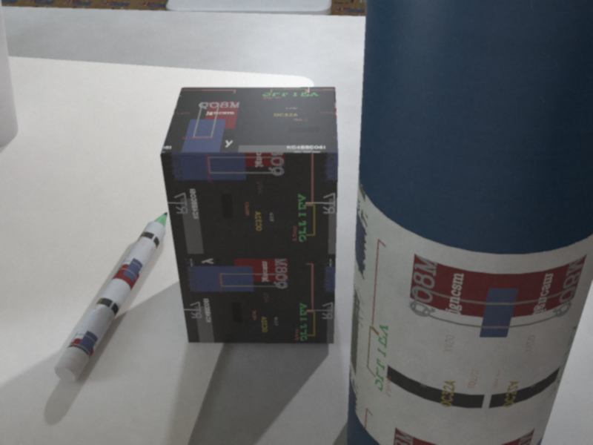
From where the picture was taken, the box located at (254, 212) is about 13.5 inches away.
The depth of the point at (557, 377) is 10.9 inches.
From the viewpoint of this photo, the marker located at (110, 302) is 16.1 inches away.
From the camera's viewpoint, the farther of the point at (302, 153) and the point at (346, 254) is the point at (346, 254).
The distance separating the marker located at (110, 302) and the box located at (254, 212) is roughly 4.7 inches.
